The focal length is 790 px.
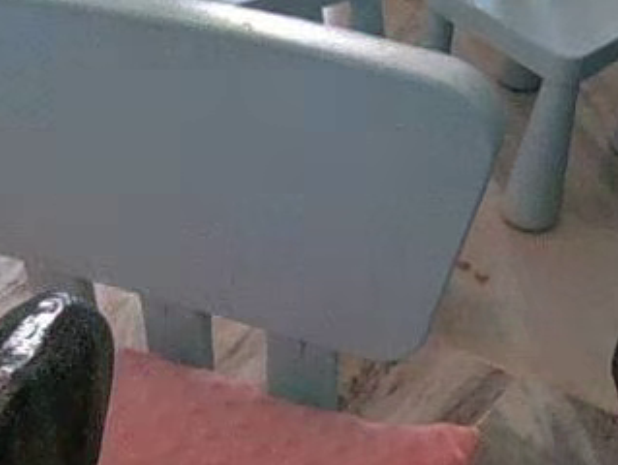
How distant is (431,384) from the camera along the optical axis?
100.9cm

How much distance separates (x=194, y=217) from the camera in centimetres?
44.1

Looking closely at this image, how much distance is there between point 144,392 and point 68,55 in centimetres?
19.4

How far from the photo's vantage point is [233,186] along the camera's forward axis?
41.7 cm

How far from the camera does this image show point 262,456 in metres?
0.426

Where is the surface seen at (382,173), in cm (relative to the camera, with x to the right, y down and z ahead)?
(3.4, -2.8, 37.8)

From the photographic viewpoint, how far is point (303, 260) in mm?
431

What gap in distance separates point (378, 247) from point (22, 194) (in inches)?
8.93

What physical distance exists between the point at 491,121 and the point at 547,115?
790 mm

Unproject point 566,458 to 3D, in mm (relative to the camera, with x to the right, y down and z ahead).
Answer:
(308, 271, 932)

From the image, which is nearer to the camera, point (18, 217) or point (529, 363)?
point (18, 217)

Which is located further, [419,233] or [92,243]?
[92,243]

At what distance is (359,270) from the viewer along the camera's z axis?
41.9cm

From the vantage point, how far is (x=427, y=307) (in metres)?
0.419

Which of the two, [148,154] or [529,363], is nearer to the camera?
[148,154]

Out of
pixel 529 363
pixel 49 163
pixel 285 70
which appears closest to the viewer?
pixel 285 70

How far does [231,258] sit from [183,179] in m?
0.055

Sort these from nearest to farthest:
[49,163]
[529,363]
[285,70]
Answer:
[285,70] < [49,163] < [529,363]

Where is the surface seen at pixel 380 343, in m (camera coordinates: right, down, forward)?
(0.040, 0.064, 0.449)

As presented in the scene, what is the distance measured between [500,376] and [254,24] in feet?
2.478

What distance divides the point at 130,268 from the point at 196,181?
96mm

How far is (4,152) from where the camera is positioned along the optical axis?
18.29 inches

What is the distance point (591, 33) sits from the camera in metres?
1.044
